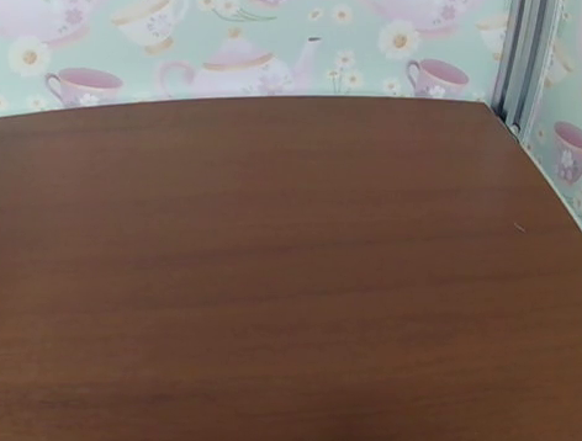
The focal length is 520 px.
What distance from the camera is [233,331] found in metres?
0.231

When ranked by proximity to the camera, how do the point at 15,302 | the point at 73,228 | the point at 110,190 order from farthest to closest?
the point at 110,190 > the point at 73,228 > the point at 15,302

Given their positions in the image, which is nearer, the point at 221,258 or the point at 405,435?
the point at 405,435

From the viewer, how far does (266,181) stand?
319 mm

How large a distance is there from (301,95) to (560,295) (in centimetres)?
25.3

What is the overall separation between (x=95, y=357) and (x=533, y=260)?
0.809ft

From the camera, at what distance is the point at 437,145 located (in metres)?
0.370

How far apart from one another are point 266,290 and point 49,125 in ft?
0.763

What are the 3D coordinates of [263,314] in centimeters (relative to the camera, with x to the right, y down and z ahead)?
(-1.3, 4.4, 24.0)

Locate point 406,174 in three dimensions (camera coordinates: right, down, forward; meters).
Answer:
(0.077, -0.031, 0.336)

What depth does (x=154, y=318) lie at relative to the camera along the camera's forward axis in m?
0.233

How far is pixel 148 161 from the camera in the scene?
331 millimetres

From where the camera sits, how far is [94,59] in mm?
399

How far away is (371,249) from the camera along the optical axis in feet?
0.914

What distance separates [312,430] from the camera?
0.195 metres

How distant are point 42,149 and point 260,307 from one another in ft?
0.688

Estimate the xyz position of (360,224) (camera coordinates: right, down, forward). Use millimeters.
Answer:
(40, 2, 294)

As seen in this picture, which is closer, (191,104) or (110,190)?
(110,190)

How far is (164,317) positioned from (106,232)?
0.072m

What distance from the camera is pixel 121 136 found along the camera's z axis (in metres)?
0.353

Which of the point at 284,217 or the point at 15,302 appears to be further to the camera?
the point at 284,217

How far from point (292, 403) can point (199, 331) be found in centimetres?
5.6

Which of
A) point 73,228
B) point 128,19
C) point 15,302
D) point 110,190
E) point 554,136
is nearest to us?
point 15,302
